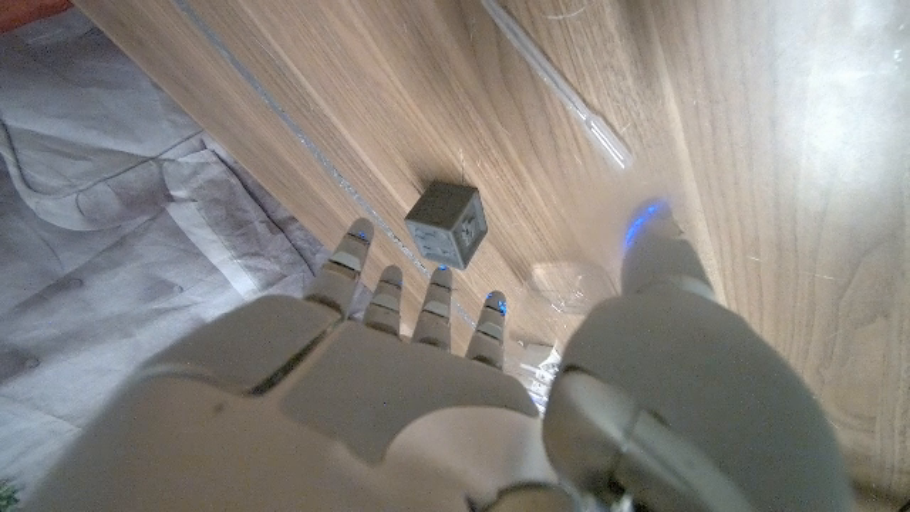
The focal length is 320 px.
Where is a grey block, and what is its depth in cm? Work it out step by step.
Location: (447, 221)
Edge pixels: (426, 258), (468, 187)
Apparent size = √((468 - 426)² + (258 - 187)²) = 82 px
Real size ≈ 7.9 cm
Depth = focal length · real size / apparent size = 320 · 7.9 / 82 = 30.8 cm
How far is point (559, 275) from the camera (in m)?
0.33
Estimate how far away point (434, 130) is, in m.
0.27
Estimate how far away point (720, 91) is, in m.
0.16
